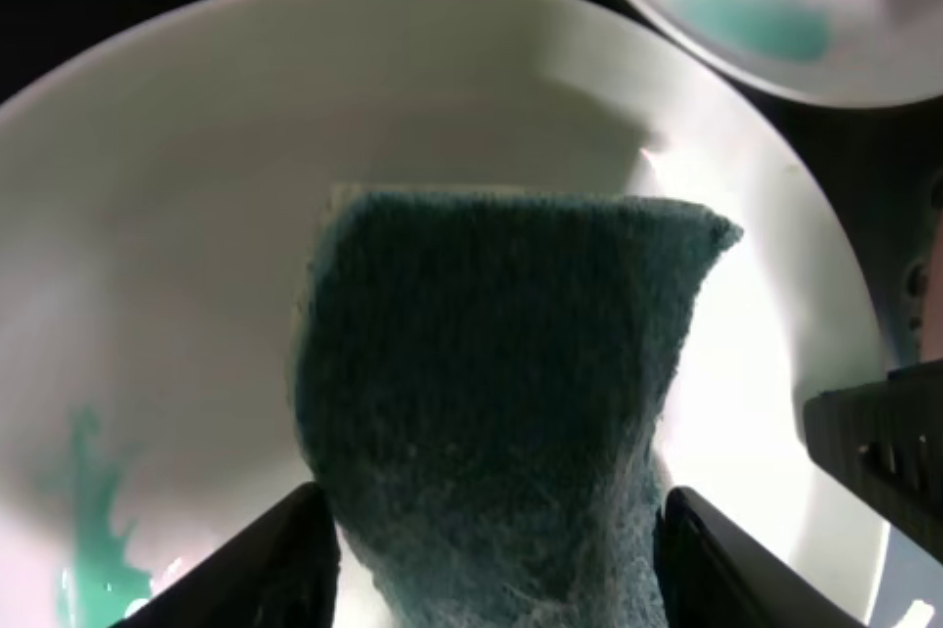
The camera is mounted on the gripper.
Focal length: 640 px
In the end effector frame, the vertical misalignment between the approach axis and the sponged plate located at column 122, row 294 is 2.8 centimeters up.
For the fingers to line up with the sponged plate located at column 122, row 294, the hand should shift 5.9 centimeters left.
The TCP reaches the sponge located at column 493, row 392 after a tool-frame translation of 0.0 centimeters right, 2.3 centimeters up and 0.0 centimeters back.
Projected onto the approach axis, the distance from the fingertips to the sponged plate located at column 122, row 294 comes to 1.9 centimeters.
